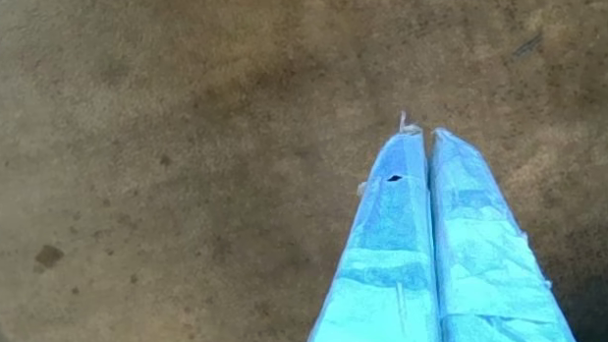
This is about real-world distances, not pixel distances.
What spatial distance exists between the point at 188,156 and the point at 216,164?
0.024 m

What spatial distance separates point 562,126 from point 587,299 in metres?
0.158

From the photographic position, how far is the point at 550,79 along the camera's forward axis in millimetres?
501

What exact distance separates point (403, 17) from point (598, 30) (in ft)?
0.514

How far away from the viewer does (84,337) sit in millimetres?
592

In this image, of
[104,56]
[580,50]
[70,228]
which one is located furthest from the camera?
[70,228]

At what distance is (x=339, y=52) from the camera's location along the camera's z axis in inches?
20.20

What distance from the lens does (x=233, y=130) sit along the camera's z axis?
21.08 inches

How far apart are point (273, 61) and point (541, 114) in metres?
0.223

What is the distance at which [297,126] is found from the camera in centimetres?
53.0

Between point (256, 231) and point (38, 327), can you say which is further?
point (38, 327)

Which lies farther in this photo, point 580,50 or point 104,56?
point 104,56

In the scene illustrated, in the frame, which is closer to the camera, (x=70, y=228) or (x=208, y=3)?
(x=208, y=3)

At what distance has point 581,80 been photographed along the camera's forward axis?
0.499m

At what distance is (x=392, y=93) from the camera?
516 millimetres

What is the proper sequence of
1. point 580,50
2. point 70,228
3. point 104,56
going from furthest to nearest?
point 70,228, point 104,56, point 580,50

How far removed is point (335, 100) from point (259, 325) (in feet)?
0.696

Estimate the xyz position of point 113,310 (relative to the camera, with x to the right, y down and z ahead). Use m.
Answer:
(-0.168, 0.124, 0.583)

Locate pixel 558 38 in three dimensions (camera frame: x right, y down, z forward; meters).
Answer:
(0.204, -0.106, 0.494)

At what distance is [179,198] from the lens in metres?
0.553

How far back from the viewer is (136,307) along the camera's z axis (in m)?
0.580

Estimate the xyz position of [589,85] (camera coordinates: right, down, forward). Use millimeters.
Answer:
(232, -70, 499)

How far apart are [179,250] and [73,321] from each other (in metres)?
0.122
